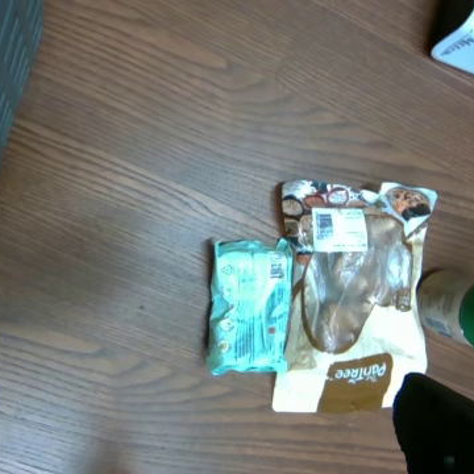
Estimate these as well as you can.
left or right for the pale green packet located at (x=253, y=265)
Reply in plain English.
Aligning the TCP with the pale green packet located at (x=253, y=265) requires a shift to the right.
distance from camera to the pale green packet located at (x=253, y=265), in centimeters? Reply in plain English.
The depth at the pale green packet located at (x=253, y=265) is 38.2 centimetres.
